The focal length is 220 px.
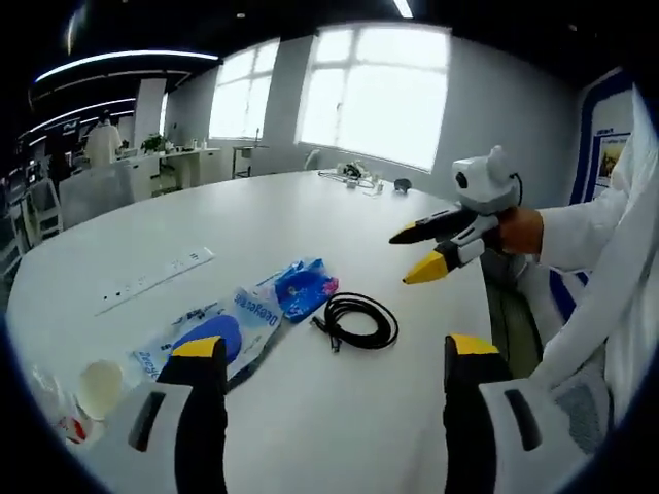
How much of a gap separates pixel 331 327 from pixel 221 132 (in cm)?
433.3

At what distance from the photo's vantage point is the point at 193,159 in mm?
2633

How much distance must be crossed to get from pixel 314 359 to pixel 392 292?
0.717 feet

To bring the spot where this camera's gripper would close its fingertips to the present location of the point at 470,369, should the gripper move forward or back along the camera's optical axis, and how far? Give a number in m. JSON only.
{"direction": "back", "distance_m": 0.058}

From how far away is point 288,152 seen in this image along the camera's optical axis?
2698 millimetres

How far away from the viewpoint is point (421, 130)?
187.1 centimetres

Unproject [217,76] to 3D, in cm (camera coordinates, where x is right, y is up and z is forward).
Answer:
(-240.2, 343.3, 291.9)

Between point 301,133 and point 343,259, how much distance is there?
2611 millimetres

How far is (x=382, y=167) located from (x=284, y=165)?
1377 mm

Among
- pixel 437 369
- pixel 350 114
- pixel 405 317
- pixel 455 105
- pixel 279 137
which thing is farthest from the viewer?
pixel 279 137

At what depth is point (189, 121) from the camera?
3673 millimetres

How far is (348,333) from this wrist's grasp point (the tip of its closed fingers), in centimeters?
17.7

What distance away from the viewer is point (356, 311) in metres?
0.35

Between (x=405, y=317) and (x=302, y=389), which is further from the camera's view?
(x=405, y=317)

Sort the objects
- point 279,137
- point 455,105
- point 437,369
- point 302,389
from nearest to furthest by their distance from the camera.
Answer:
point 302,389, point 437,369, point 455,105, point 279,137

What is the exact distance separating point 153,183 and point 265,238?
472.4 centimetres

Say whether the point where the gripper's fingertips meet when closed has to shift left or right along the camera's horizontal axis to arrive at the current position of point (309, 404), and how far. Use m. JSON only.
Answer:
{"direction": "left", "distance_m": 0.027}

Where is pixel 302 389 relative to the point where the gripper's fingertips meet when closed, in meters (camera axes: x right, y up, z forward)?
(-0.037, -0.120, 0.088)

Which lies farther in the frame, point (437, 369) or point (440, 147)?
point (440, 147)

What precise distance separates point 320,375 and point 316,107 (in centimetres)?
284.7

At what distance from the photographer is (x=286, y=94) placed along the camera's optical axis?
2404 mm

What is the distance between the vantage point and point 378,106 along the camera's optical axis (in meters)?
1.99

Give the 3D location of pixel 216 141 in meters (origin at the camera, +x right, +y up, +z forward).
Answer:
(-2.288, 1.993, 3.384)

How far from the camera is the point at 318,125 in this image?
2.42 meters

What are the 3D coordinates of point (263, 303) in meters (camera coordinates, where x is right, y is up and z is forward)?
(-0.103, -0.083, 0.290)

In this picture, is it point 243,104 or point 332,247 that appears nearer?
point 332,247

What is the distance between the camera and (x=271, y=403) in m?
0.19
